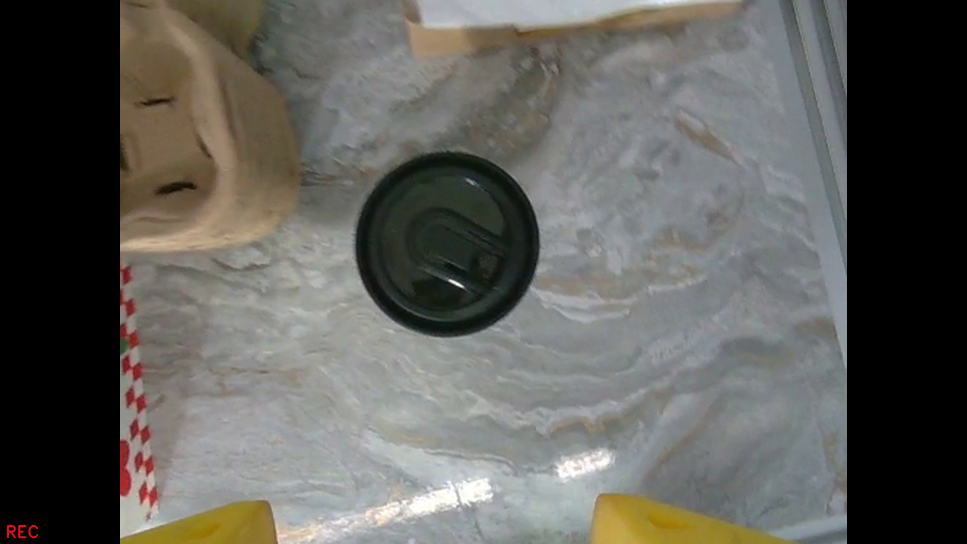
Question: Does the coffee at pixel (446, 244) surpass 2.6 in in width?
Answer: Yes

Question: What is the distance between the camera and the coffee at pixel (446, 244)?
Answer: Roughly 10.3 in

